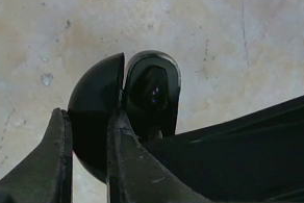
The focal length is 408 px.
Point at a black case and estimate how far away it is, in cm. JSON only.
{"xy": [97, 95], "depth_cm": 13.7}
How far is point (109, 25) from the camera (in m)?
0.310
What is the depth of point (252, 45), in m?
0.342
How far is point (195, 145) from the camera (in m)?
0.120
